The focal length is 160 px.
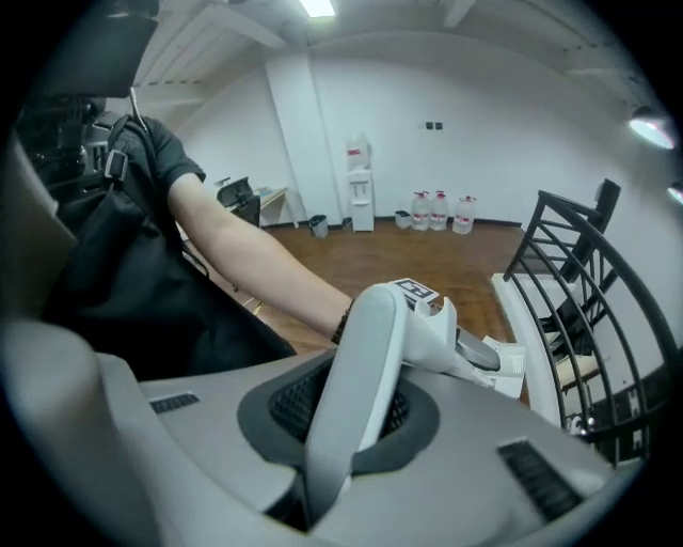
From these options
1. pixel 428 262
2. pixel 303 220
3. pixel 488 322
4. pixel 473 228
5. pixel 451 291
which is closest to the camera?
pixel 488 322

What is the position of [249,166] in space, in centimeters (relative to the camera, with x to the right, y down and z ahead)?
(-153.2, -169.7, 214.9)

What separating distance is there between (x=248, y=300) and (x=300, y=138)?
2.10 metres

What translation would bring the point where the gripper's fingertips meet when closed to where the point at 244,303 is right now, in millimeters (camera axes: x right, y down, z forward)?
(-1097, 336, 1527)

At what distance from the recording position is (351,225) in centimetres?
250.4

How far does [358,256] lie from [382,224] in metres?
0.81

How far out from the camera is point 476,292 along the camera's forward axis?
4.171 feet

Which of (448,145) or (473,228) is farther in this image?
(473,228)

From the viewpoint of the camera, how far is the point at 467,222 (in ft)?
5.92

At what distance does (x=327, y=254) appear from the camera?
6.769 ft

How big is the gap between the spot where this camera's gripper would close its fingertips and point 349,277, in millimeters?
1607

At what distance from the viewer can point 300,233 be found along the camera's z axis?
2.63 metres

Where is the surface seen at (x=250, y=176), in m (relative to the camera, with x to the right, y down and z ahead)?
(-1.566, -1.574, 2.285)

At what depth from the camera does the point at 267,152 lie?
197.5 centimetres

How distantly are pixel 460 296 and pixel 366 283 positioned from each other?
918 mm

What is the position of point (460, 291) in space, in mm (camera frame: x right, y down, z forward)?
(1125, 206, 1325)

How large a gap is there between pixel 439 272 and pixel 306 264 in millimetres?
1536

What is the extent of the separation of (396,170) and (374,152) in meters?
0.38

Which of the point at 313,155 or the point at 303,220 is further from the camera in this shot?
the point at 303,220

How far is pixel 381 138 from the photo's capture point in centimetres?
164.6

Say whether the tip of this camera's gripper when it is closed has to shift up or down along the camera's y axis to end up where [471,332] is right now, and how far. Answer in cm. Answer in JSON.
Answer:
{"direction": "down", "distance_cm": 45.3}

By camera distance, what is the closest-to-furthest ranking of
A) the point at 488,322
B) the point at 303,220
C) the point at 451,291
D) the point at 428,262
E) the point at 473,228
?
the point at 488,322 → the point at 451,291 → the point at 428,262 → the point at 473,228 → the point at 303,220

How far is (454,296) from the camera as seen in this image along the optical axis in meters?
1.30

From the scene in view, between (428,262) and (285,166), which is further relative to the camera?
(285,166)

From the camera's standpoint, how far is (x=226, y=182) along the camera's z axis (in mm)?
2240

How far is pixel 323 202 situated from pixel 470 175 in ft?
6.97

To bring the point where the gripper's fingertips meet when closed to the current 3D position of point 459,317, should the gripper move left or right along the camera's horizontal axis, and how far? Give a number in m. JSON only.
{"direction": "right", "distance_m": 0.990}
